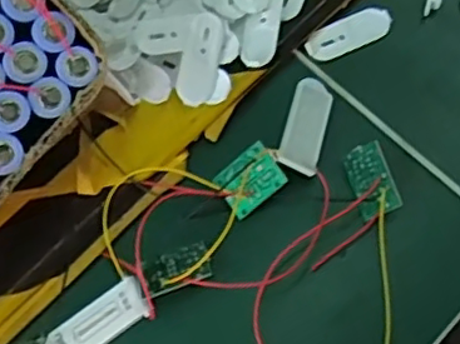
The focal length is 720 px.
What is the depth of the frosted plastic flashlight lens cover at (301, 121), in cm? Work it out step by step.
Endpoints: (320, 81), (293, 170)
Physical size: about 4.9 cm
Size in pixels = sqrt((320 - 293)^2 + (170 - 81)^2) = 93 px
Distance from the camera = focal length * physical size / size in pixels = 720 * 4.9 / 93 = 37.9 cm
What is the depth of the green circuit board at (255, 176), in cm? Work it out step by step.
Endpoints: (225, 199), (276, 158)
Physical size: about 3.3 cm
Size in pixels = sqrt((276 - 225)^2 + (199 - 158)^2) = 65 px
Distance from the camera = focal length * physical size / size in pixels = 720 * 3.3 / 65 = 36.6 cm
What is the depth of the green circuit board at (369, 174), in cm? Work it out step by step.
Endpoints: (359, 144), (387, 214)
Physical size: about 3.8 cm
Size in pixels = sqrt((387 - 359)^2 + (214 - 144)^2) = 75 px
Distance from the camera = focal length * physical size / size in pixels = 720 * 3.8 / 75 = 36.5 cm
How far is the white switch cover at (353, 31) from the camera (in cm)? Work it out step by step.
Endpoints: (306, 52), (391, 16)
Physical size: about 5.2 cm
Size in pixels = sqrt((391 - 306)^2 + (52 - 16)^2) = 92 px
Distance from the camera = focal length * physical size / size in pixels = 720 * 5.2 / 92 = 40.7 cm
